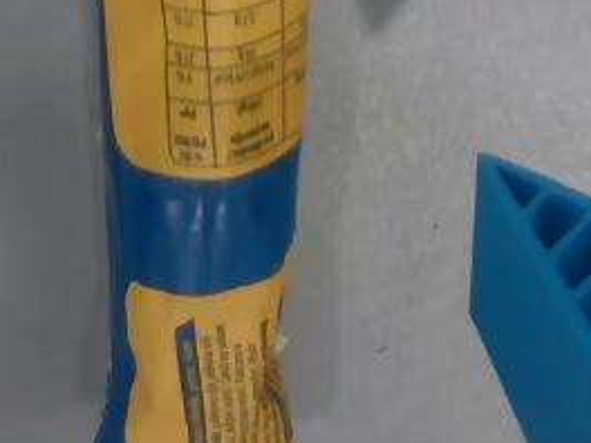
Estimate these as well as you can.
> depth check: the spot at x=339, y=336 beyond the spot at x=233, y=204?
yes
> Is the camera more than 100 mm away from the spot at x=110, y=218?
yes
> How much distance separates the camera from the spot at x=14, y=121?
roughly 236 mm
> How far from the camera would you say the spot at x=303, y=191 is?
roughly 246 mm
